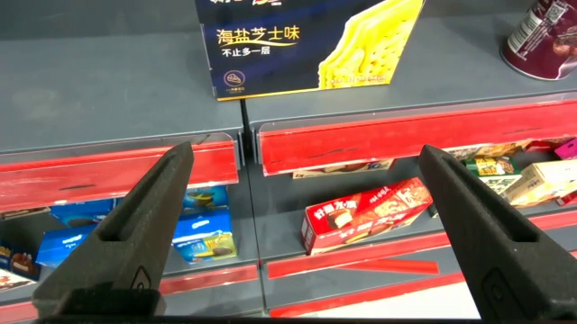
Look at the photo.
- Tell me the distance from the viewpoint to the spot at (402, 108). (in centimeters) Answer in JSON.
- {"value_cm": 24.3}
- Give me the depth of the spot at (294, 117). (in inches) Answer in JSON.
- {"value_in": 9.2}
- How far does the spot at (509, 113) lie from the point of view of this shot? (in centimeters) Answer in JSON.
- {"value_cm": 25.7}
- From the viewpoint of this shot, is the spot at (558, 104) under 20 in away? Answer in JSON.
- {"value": true}
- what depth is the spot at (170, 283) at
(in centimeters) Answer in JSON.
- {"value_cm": 52.7}
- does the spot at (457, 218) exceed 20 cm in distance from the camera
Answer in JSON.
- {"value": false}
